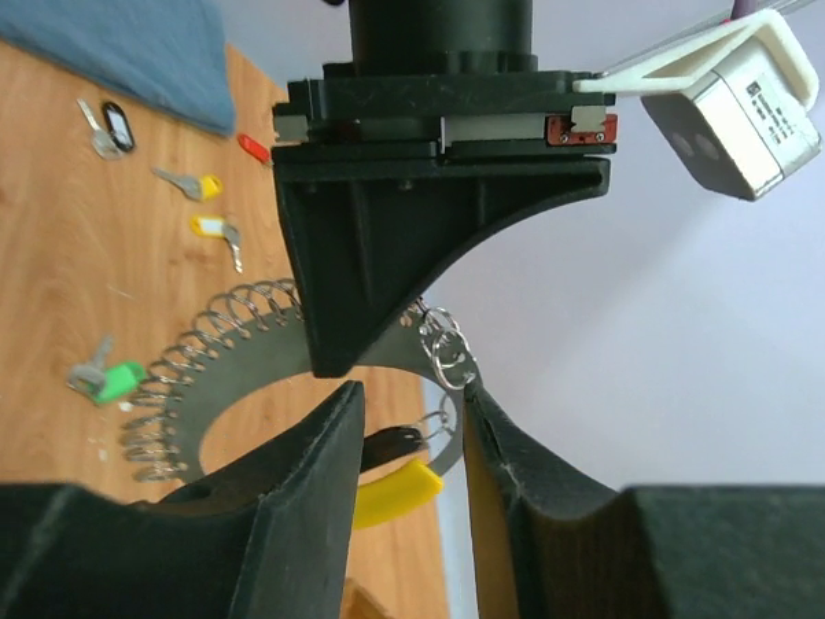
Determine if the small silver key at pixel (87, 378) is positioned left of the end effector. Yep
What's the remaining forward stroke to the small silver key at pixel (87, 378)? Roughly 0.141 metres
